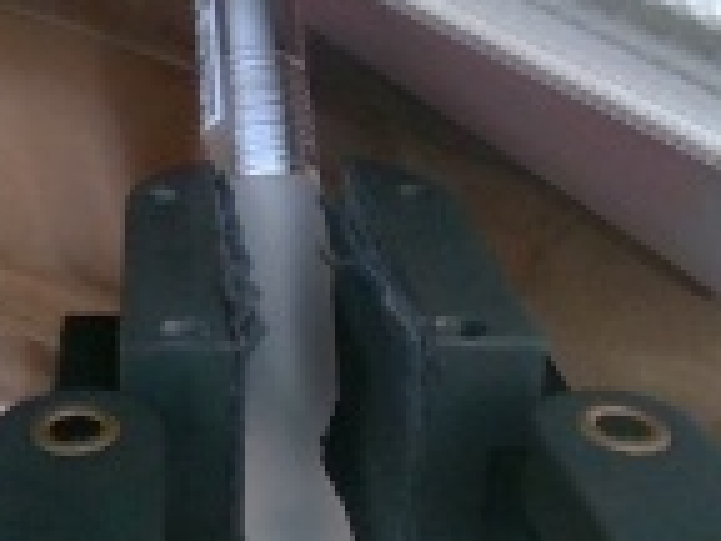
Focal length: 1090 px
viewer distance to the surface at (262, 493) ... 88 millimeters
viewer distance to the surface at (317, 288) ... 92 millimeters
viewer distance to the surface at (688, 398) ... 139 millimeters
